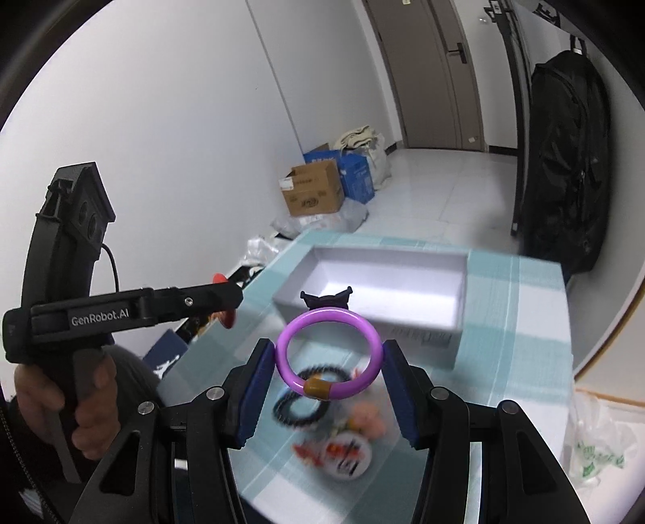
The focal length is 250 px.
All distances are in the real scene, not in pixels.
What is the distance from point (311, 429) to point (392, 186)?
161.7 centimetres

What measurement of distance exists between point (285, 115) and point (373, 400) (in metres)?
1.393

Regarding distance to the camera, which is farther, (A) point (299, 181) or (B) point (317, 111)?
(B) point (317, 111)

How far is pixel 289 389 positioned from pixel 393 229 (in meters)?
1.062

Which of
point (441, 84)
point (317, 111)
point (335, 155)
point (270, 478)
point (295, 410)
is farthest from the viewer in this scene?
point (441, 84)

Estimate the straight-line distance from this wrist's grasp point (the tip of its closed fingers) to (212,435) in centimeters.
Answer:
8.2

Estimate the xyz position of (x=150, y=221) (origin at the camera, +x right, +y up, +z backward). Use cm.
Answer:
(-68.6, 22.6, -76.3)

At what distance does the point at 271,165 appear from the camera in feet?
3.790

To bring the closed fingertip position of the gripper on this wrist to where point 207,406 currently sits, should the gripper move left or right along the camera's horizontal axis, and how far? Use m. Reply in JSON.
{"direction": "left", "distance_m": 0.040}

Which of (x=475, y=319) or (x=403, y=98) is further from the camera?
(x=403, y=98)

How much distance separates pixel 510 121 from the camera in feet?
4.548

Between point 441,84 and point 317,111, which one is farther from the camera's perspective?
point 441,84

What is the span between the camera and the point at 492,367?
18.1 centimetres

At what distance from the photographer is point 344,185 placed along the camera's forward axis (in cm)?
126.1

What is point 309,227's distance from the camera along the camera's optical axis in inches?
44.29

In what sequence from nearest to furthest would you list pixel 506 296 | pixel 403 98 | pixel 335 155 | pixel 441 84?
pixel 506 296, pixel 335 155, pixel 441 84, pixel 403 98

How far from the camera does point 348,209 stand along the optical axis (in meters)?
1.202

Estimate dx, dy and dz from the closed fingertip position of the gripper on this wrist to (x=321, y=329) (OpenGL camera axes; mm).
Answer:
(-8, -12, -113)

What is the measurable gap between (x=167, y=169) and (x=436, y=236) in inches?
46.49

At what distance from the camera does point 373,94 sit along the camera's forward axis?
5.728 feet

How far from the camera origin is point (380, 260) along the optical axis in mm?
274

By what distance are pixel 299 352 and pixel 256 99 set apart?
1238mm

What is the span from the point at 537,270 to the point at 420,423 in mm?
303

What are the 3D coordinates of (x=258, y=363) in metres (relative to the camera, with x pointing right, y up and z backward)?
(-0.028, -0.034, -0.094)

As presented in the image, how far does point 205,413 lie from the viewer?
0.062 meters

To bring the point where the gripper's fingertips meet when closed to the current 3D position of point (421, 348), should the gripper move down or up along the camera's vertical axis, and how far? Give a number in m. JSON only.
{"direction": "down", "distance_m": 0.021}

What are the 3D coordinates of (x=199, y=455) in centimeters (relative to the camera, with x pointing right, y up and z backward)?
(-3.4, -4.6, -4.6)
